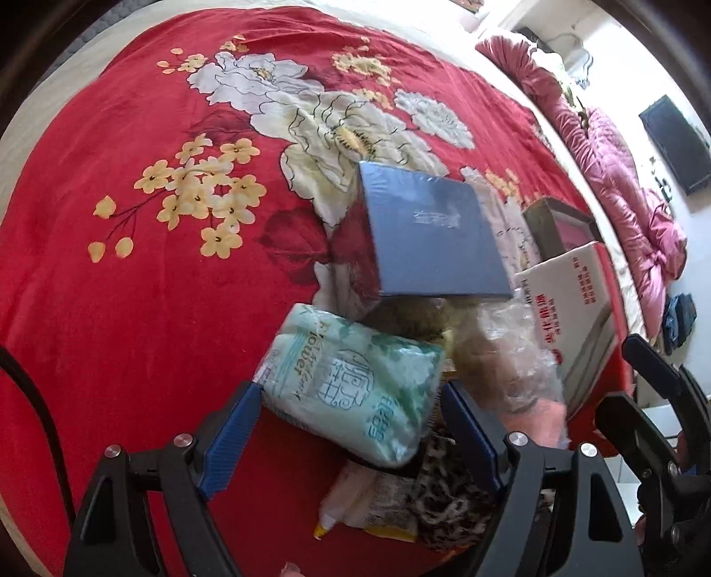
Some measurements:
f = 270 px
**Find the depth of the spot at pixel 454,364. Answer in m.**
0.124m

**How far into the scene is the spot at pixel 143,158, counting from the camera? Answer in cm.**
12.5cm

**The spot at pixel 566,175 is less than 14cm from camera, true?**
no

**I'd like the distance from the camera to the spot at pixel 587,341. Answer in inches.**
6.0in

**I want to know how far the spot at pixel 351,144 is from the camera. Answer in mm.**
192mm

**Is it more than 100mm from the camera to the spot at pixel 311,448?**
yes

